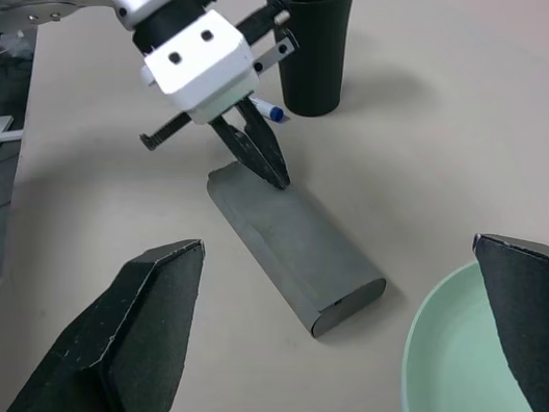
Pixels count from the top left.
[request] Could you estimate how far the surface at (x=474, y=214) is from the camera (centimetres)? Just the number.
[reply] 30
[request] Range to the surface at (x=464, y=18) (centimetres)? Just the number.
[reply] 53
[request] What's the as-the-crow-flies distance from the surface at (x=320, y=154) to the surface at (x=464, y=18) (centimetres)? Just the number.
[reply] 34
